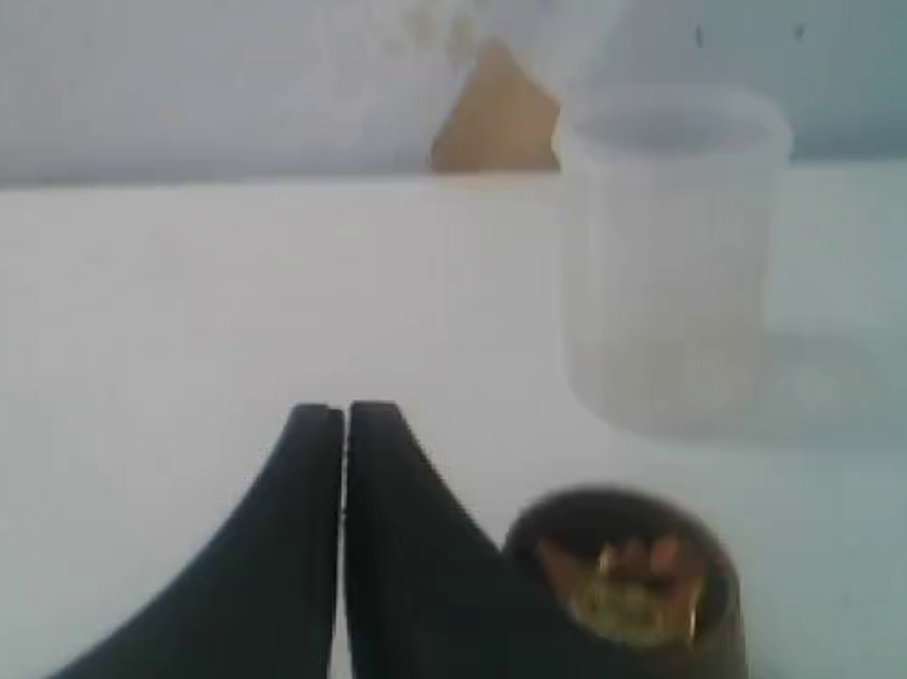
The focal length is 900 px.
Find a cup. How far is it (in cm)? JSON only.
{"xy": [672, 169], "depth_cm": 37.5}
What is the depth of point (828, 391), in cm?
44.9
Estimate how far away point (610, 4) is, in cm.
70.9
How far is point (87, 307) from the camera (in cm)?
59.3
